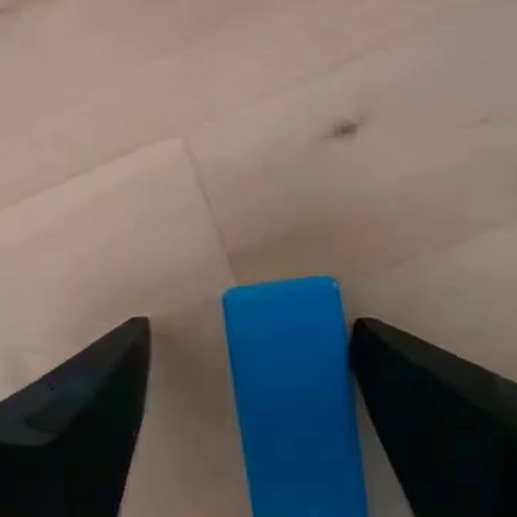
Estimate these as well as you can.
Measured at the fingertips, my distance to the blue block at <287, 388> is 2.3 cm.
